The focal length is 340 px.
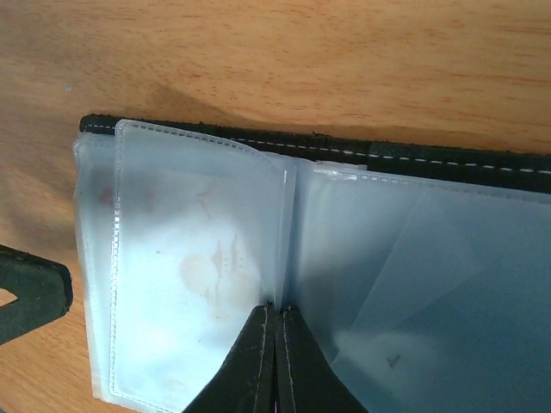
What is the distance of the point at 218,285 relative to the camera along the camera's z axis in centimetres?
9.6

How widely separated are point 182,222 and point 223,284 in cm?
2.1

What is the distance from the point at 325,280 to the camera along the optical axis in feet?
0.269

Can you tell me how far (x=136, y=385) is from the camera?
0.118 metres

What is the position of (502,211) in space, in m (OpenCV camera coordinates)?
(0.043, 0.001, 0.063)

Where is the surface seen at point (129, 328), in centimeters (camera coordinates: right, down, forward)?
(-4.9, 4.2, 11.5)

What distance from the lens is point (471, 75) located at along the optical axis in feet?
0.218

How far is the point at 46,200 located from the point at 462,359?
0.156 meters

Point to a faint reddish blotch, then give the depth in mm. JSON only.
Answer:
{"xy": [207, 267], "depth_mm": 96}

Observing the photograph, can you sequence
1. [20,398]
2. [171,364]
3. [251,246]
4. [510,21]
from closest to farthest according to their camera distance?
[510,21] → [251,246] → [171,364] → [20,398]

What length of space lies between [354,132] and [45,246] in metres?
0.143

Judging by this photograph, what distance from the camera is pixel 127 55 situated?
10.4 centimetres

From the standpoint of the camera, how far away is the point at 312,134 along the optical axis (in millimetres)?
83

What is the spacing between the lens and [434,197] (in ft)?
0.224

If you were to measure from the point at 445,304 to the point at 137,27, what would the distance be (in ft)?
0.363

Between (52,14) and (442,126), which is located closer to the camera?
(442,126)

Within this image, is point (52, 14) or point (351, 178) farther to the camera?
point (52, 14)

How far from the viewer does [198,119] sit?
0.098 metres
